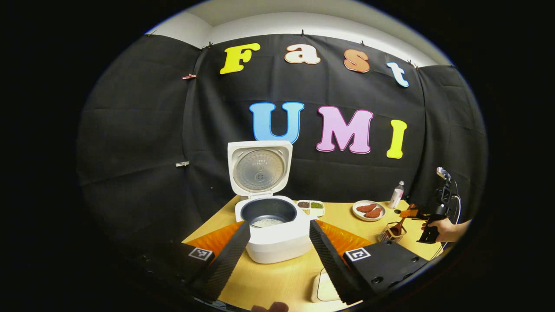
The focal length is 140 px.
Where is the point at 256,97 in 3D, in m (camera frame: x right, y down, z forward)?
(-0.137, -0.431, 0.783)

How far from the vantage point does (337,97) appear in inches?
27.72

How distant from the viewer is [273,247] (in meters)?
0.283

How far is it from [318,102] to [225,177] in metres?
0.830

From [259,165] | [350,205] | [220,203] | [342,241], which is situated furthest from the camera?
[220,203]

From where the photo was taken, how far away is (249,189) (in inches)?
21.21

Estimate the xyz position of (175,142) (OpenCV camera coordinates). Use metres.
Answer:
(-0.710, -0.123, 0.765)

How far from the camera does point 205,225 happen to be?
512 mm

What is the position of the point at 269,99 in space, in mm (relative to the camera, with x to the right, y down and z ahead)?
(-51, -409, 776)

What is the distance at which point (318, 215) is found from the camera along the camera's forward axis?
2.053 ft

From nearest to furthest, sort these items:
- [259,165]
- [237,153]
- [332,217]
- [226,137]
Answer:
1. [237,153]
2. [259,165]
3. [332,217]
4. [226,137]

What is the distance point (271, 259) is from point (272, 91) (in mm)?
927

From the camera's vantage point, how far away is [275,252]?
29.2cm

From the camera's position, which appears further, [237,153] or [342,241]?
[237,153]

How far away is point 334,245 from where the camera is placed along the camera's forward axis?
0.085 metres

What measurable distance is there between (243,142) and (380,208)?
0.805 metres

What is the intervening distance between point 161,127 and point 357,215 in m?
1.275

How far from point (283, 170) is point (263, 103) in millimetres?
503

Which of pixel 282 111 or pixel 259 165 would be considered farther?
pixel 282 111

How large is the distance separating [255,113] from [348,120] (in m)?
0.568

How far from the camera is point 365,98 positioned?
0.653 meters

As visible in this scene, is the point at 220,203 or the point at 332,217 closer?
the point at 332,217

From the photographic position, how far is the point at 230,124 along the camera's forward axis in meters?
0.838
